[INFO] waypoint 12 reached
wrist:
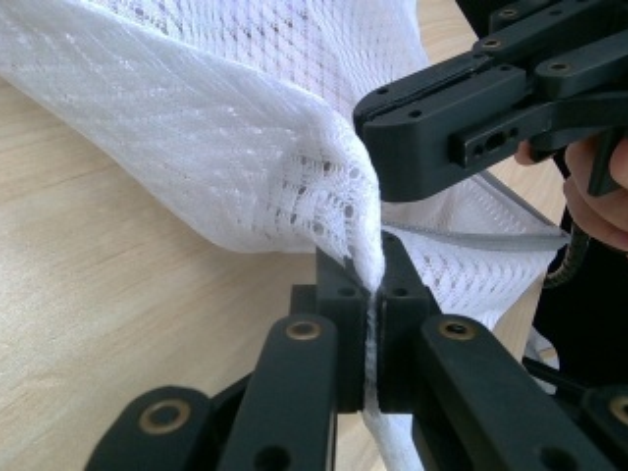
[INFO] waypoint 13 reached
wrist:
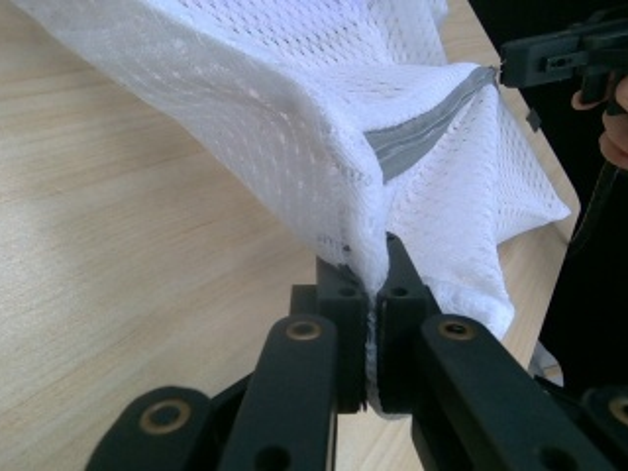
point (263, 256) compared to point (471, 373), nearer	point (471, 373)
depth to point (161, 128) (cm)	15.3
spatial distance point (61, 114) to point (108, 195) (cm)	2.8
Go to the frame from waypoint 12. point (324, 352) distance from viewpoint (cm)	6.5
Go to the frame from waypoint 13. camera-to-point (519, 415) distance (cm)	5.2
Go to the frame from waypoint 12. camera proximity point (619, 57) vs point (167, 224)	point (619, 57)
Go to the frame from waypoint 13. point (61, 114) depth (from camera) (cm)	12.9
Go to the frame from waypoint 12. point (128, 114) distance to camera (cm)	12.2
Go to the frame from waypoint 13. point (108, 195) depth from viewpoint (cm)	13.0
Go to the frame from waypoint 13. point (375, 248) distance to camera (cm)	8.9
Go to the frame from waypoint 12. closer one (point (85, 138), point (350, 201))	point (350, 201)
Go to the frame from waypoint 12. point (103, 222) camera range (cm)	12.7
